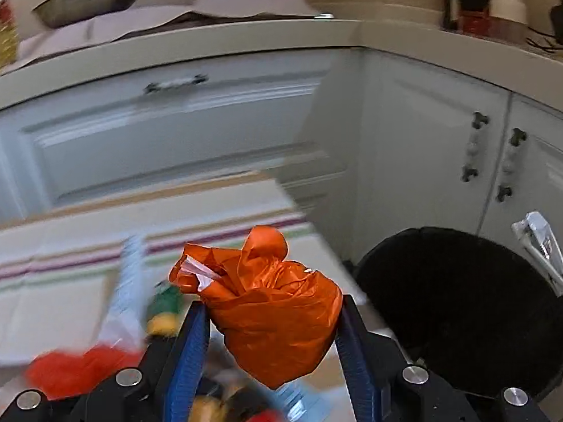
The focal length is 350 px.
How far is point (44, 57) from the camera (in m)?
0.521
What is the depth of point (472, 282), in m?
0.427
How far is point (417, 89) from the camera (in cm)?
58.9
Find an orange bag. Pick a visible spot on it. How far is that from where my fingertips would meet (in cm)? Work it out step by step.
Where the fingertips would meet: pixel (269, 313), depth ≈ 13.1 cm
Orange bag: pixel (273, 309), depth ≈ 9.7 cm
Forward = object depth − fingertip depth = 9.7 − 13.1 = -3.4 cm
Right of the fingertips ≈ 0.1 cm
Down from the fingertips ≈ -1.0 cm
Total distance = √(forward² + right² + down²) = √((-3.4)² + 0.1² + (-1.0)²) = 3.5 cm
